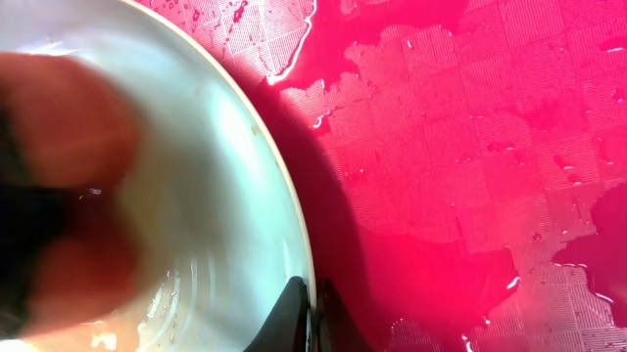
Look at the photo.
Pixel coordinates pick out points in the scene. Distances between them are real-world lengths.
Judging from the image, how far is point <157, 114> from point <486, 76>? Somewhere around 3.8 inches.
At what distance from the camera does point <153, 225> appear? Looks like 4.2 inches.
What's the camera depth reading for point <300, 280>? The depth is 3.5 inches.
